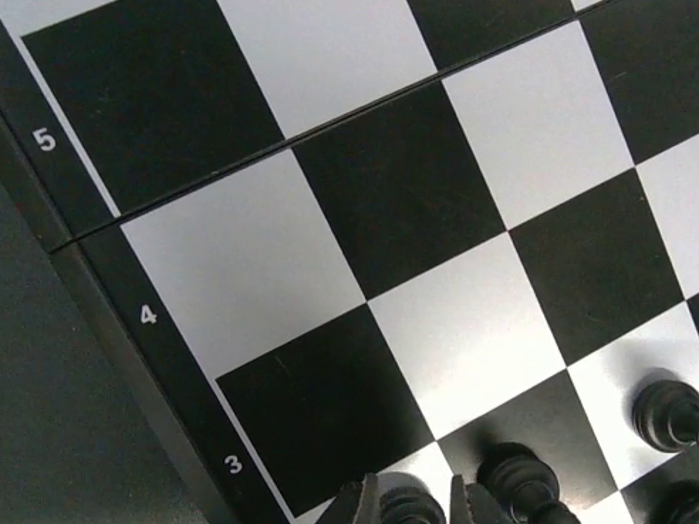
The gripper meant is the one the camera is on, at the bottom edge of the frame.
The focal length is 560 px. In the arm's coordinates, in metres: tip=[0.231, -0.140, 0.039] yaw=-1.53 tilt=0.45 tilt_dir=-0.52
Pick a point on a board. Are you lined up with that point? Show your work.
Board: pixel (374, 223)
Spot straight below the gripper: (398, 484)
Offset right in the picture ~ -0.005 m
Offset up in the picture ~ 0.050 m
Picture right, in the arm's axes = (cos(yaw), sin(yaw)) = (cos(-1.53), sin(-1.53)) = (0.041, -0.999)
Picture up, in the arm's axes = (-sin(yaw), cos(yaw)) = (0.999, 0.041)
Move = offset right * picture right + offset up * picture up = -0.005 * (0.041, -0.999) + 0.050 * (0.999, 0.041) = (0.050, 0.007) m
New position = tip + move = (0.231, -0.140) + (0.050, 0.007) = (0.281, -0.133) m
Length of the move = sqrt(0.050**2 + 0.007**2) = 0.050 m
Lined up (within 0.02 m)? 0.050 >= 0.02, so no
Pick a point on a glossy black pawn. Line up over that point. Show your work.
Glossy black pawn: pixel (671, 419)
Spot straight below the gripper: (398, 484)
Offset right in the picture ~ 0.056 m
Offset up in the picture ~ 0.011 m
Picture right, in the arm's axes = (cos(yaw), sin(yaw)) = (cos(-1.53), sin(-1.53)) = (0.041, -0.999)
Picture up, in the arm's axes = (-sin(yaw), cos(yaw)) = (0.999, 0.041)
Move = offset right * picture right + offset up * picture up = 0.056 * (0.041, -0.999) + 0.011 * (0.999, 0.041) = (0.013, -0.055) m
New position = tip + move = (0.231, -0.140) + (0.013, -0.055) = (0.244, -0.195) m
Length of the move = sqrt(0.013**2 + (-0.055)**2) = 0.057 m
Lined up to begin with (within 0.02 m)? 0.057 >= 0.02, so no
